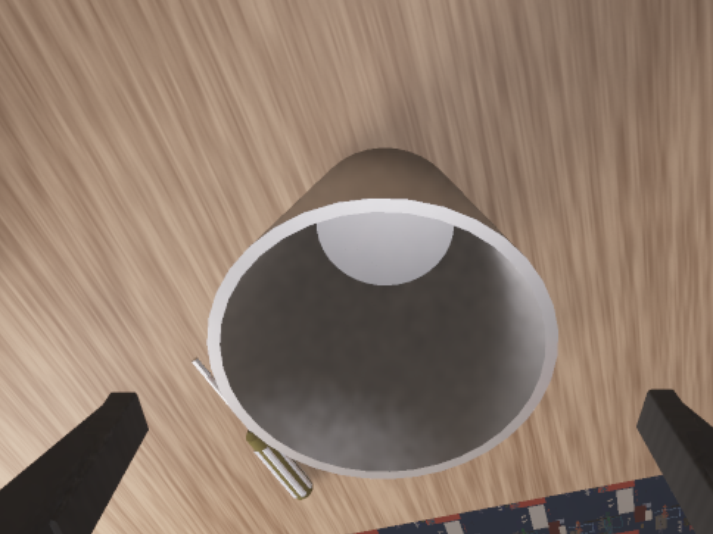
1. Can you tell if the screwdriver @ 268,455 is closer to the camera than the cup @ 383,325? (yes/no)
no
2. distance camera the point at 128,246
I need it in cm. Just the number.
21.2
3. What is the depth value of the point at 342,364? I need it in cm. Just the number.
17.2
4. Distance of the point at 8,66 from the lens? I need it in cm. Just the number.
18.1
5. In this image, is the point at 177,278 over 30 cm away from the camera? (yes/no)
no
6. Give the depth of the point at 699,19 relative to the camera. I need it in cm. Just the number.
15.9
